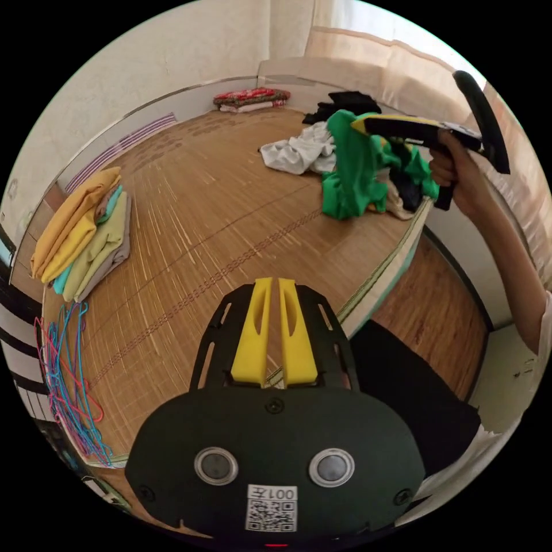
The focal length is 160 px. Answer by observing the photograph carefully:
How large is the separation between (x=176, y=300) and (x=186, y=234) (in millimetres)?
152

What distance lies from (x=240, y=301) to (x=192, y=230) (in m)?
0.30

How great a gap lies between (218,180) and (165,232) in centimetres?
21.7

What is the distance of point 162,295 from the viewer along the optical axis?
9.88 inches

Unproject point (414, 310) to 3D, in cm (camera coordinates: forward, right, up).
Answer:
(82.0, 87.2, -19.7)

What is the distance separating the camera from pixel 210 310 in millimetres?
241

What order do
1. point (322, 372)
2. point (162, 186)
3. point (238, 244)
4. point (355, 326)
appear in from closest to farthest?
point (322, 372) < point (355, 326) < point (238, 244) < point (162, 186)

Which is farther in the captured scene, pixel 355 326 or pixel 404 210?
pixel 404 210

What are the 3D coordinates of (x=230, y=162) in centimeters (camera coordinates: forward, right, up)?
(45.4, -16.7, 40.1)

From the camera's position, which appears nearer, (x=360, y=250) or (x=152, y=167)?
(x=360, y=250)

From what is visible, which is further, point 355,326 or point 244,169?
point 244,169

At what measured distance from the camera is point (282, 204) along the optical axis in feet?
1.16

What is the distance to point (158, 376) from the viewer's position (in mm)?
191

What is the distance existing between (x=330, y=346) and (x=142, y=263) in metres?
0.40

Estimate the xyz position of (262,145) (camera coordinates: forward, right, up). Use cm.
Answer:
(52.0, -6.7, 54.1)

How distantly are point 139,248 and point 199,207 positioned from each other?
0.592 ft

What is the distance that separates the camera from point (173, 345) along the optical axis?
0.21 meters

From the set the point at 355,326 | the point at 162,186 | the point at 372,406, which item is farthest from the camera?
the point at 162,186

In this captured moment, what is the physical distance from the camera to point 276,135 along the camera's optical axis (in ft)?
1.92

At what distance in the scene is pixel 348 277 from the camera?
274 millimetres

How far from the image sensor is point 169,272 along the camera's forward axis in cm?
27.1

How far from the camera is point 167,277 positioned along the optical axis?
26.7 centimetres

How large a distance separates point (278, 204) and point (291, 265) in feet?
0.56
